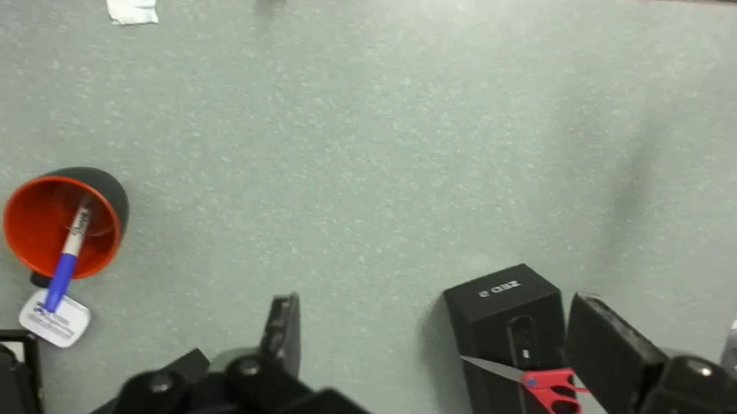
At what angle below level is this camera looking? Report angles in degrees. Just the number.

71

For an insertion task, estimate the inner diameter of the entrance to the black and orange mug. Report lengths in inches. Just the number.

3.3

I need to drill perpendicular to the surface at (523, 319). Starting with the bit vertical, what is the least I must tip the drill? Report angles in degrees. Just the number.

2

